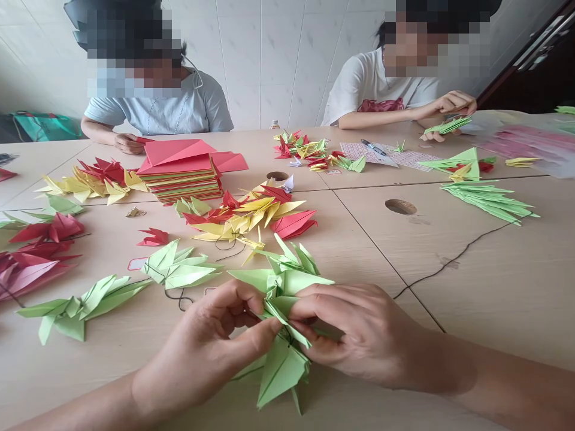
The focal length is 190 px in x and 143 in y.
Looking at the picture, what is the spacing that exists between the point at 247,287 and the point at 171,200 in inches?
12.31

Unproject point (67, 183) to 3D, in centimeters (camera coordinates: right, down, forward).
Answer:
(-49.1, -9.7, 33.6)

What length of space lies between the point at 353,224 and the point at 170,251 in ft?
0.99

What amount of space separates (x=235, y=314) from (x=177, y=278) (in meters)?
0.10

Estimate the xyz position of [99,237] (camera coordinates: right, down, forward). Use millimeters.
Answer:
(-329, 52, 274)

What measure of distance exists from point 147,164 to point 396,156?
0.64 meters

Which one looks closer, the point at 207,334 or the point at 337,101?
the point at 207,334

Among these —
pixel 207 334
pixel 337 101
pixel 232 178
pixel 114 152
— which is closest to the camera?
pixel 207 334

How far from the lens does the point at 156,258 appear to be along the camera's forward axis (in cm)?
23.0

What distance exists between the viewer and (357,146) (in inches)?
25.33

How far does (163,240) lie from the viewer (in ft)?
0.88

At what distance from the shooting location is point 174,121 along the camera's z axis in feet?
2.08

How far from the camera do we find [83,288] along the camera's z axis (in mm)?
207

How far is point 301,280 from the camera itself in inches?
7.57

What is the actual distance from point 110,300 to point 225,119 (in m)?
0.85

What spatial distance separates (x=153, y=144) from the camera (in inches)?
13.97

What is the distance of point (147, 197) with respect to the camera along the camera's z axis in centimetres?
37.6

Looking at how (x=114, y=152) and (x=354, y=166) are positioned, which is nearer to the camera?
(x=354, y=166)

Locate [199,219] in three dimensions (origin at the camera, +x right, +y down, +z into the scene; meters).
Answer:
(-0.151, 0.009, 0.303)

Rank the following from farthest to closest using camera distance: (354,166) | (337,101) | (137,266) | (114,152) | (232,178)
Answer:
(337,101)
(114,152)
(354,166)
(232,178)
(137,266)

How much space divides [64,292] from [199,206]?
0.24m

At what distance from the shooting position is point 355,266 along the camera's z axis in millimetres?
287

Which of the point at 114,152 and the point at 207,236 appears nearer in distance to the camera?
the point at 207,236
